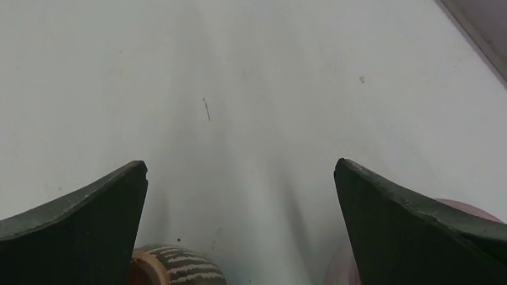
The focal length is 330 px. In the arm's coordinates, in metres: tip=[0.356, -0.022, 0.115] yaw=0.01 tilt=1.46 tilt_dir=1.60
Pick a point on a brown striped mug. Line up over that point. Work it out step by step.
Brown striped mug: pixel (184, 284)
Going straight down, the gripper lands at: (259, 228)
Offset right in the picture ≈ -0.030 m
Offset up in the picture ≈ -0.045 m
Picture right, in the arm's axes = (cos(yaw), sin(yaw)) = (cos(0.01), sin(0.01)) = (1.000, 0.010)
Picture up, in the arm's axes = (-sin(yaw), cos(yaw)) = (-0.010, 1.000)
Move = offset right × picture right + offset up × picture up = -0.030 × (1.000, 0.010) + (-0.045) × (-0.010, 1.000) = (-0.030, -0.045) m
Target = tip + move = (0.356, -0.022) + (-0.030, -0.045) = (0.326, -0.067) m
Length of the move = √((-0.030)² + (-0.045)²) = 0.054 m
Lined up before the move (within 0.02 m)? 0.054 ≥ 0.02, so no
